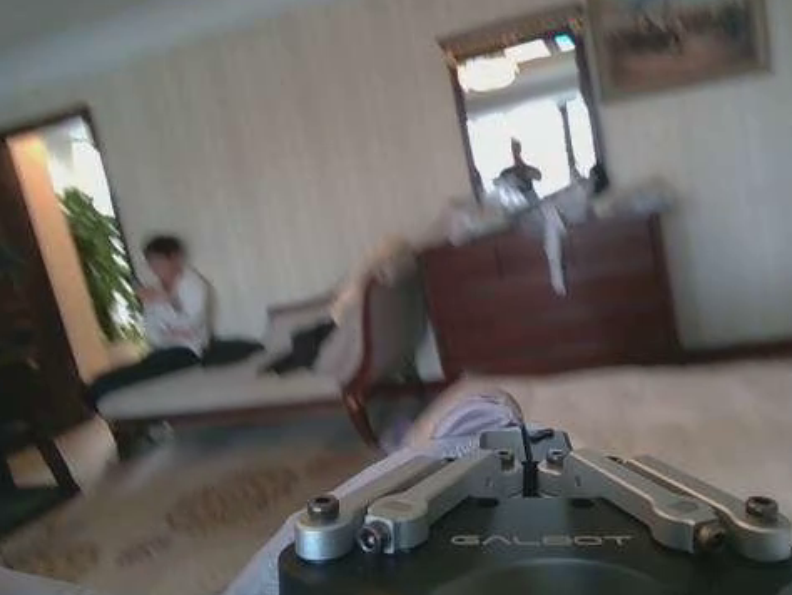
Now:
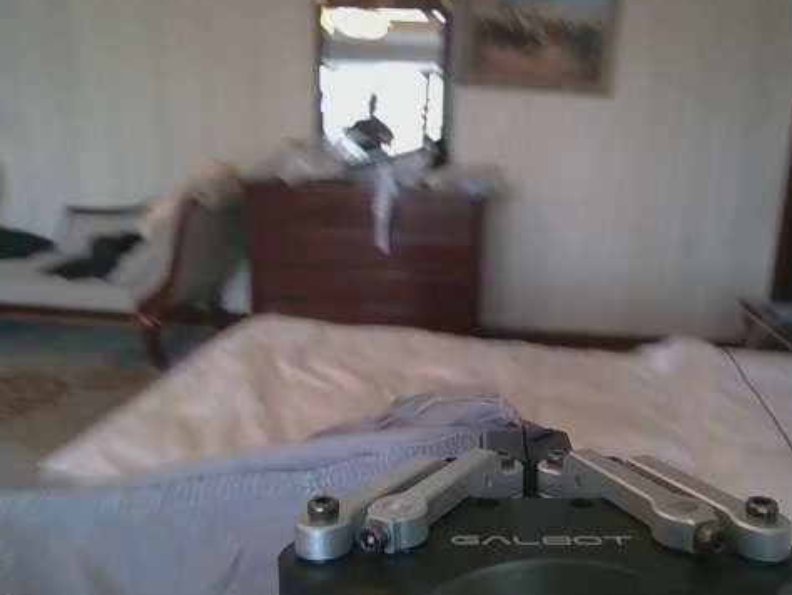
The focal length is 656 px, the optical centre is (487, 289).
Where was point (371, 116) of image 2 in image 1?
[517, 161]
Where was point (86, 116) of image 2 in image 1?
[269, 223]
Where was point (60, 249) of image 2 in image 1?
[269, 349]
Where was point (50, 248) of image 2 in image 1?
[261, 350]
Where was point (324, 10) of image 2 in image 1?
[459, 68]
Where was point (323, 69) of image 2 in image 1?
[469, 124]
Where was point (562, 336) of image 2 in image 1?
[773, 344]
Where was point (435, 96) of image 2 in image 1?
[580, 124]
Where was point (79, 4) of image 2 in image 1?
[247, 126]
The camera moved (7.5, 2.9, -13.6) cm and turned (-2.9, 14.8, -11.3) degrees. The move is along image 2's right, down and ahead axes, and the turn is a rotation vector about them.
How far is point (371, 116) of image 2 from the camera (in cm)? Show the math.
In image 1: (517, 161)
Lens distortion: small
With the camera's turn undone = (517, 161) rotated by (2.9, -14.8, 11.3) degrees = (375, 115)
Disparity in x = 375 - 371 = 4 px, too small to triangulate
Depth by eye ≈ 348.5 cm
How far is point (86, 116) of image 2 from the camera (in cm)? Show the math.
In image 1: (269, 223)
Lens distortion: small
With the camera's turn undone = (269, 223) rotated by (2.9, -14.8, 11.3) degrees = (81, 113)
Disparity in x = 81 - 86 = -5 px, too small to triangulate
Depth by eye ≈ 359.9 cm
